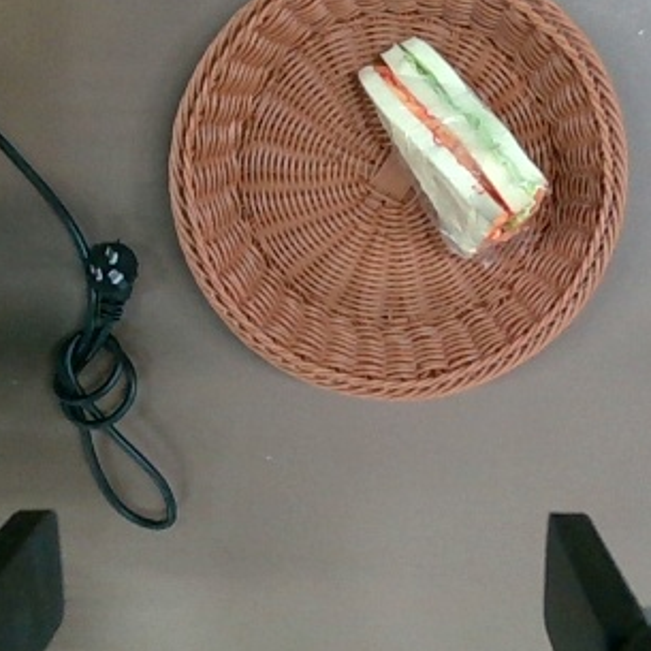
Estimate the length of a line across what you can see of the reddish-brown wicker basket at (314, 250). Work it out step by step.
Physical size ≈ 29.1 cm
Edges: (171, 171), (626, 171)
Apparent size = 626 − 171 = 455 px
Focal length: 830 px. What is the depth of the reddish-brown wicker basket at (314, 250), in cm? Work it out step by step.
Depth = focal length × physical size ÷ apparent size = 830 × 29.1 ÷ 455 = 53.1 cm
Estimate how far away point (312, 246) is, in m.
0.583
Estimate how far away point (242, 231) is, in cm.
57.7
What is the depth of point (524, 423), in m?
0.627
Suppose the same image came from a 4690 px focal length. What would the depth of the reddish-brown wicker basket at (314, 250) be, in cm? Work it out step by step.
Depth = focal length × physical size ÷ apparent size = 4690 × 29.1 ÷ 455 = 300.0 cm
